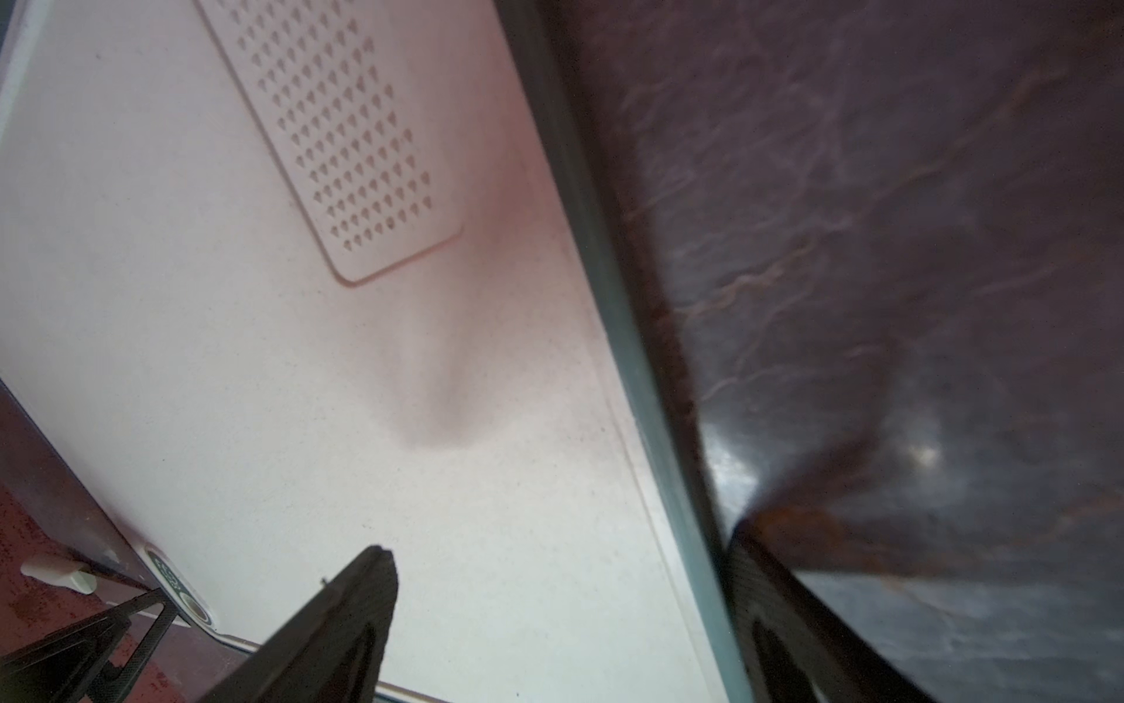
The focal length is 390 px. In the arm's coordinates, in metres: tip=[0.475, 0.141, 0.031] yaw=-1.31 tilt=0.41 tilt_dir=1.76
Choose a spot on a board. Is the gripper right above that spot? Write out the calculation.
Board: pixel (242, 364)
Going straight down, the gripper lands at: (575, 533)
Offset right in the picture ≈ -0.109 m
Offset up in the picture ≈ 0.028 m
Picture right, in the arm's axes = (cos(yaw), sin(yaw)) = (cos(-1.31), sin(-1.31)) = (0.258, -0.966)
Picture up, in the arm's axes = (-sin(yaw), cos(yaw)) = (0.966, 0.258)
Move = offset right · picture right + offset up · picture up = -0.109 · (0.258, -0.966) + 0.028 · (0.966, 0.258) = (-0.001, 0.113) m
New position = tip + move = (0.475, 0.141) + (-0.001, 0.113) = (0.474, 0.254) m
Length of the move = √((-0.001)² + 0.113²) = 0.113 m
Lined up (within 0.02 m)? 0.113 ≥ 0.02, so no
